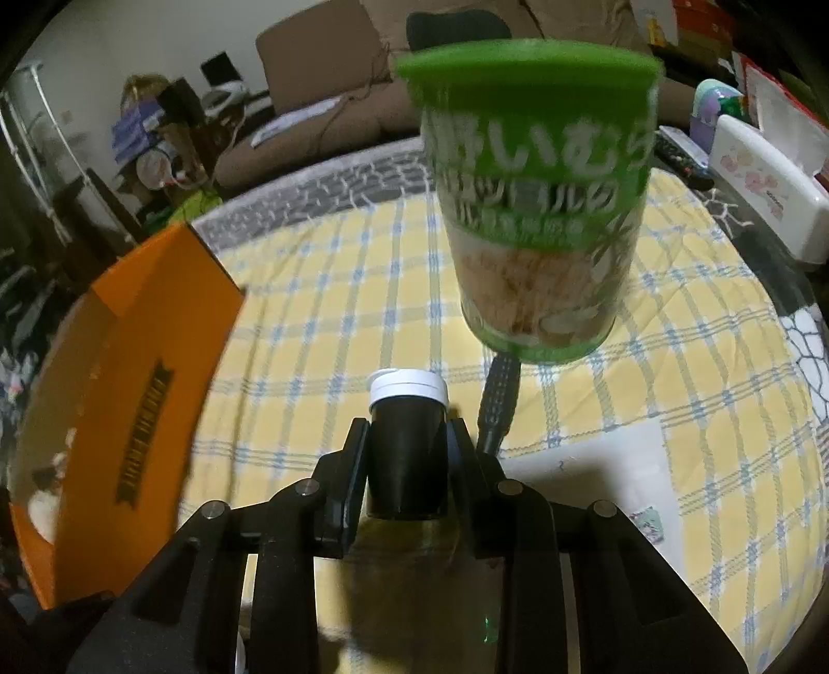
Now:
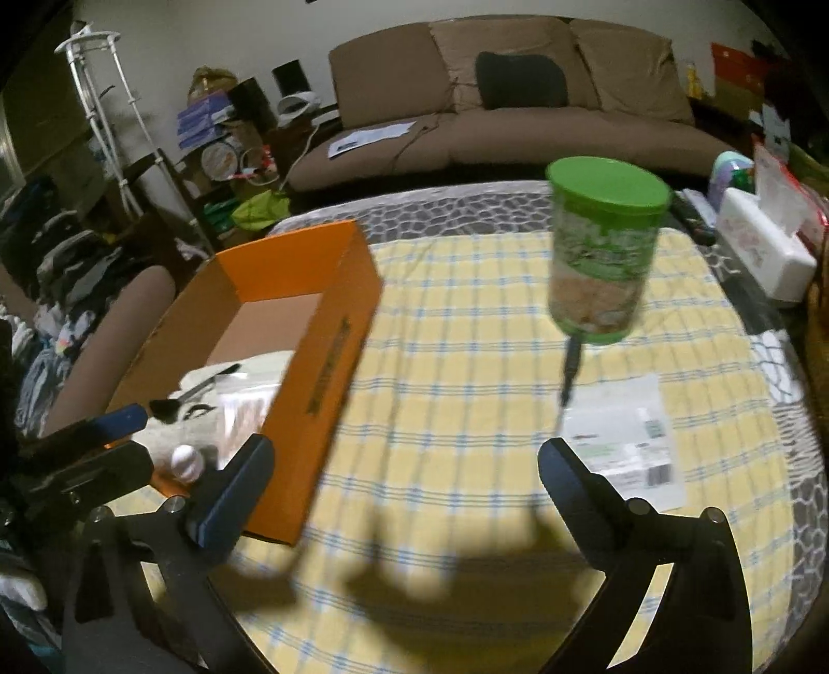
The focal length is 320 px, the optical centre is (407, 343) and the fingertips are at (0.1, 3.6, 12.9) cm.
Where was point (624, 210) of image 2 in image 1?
[558, 73]
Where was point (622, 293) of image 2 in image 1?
[586, 274]
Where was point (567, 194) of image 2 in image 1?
[422, 73]
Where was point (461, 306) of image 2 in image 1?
[330, 316]
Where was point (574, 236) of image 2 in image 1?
[453, 165]
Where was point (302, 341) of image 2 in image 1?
[81, 417]
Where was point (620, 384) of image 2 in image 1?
[589, 443]
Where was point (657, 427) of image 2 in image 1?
[653, 526]
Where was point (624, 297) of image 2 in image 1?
[592, 281]
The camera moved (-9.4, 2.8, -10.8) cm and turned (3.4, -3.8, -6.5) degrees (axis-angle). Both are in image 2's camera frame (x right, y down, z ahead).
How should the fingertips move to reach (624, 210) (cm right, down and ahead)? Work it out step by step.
Match in image 1: (558, 73)
Lens distortion: noticeable, but triangulation still works here
Without the rotation = (558, 73) rotated by (-3.4, 3.8, 6.5) degrees = (606, 114)
Disparity in y = 114 - 210 = -96 px
Pixels from centre = 114 - 343 = -229 px
Depth = (focal length * move down - pixels from centre * move ahead) / disparity = (320 * 2.8 - (-229) * (-10.8)) / (-96) = (896 - 2473.2) / (-96) = -1577.2 / (-96) = 16.4 cm
Right of the camera ≈ 14.6 cm
Down from the camera ≈ -8.9 cm
Offset = (right, down, depth) - fingertips = (14.6, -8.9, 16.4) - (0.1, 3.6, 12.9) = (14.5, -12.5, 3.5) cm
Between the fingers? no
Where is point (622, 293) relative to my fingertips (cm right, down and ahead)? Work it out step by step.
Match in image 1: (586, 274)
Lens distortion: too large to triangulate
Depth by eye ≈ 20.9 cm
Right of the camera ≈ 17.1 cm
Down from the camera ≈ -3.9 cm
Offset = (right, down, depth) - fingertips = (17.1, -3.9, 20.9) - (0.1, 3.6, 12.9) = (17.0, -7.5, 8.0) cm
Between the fingers? no
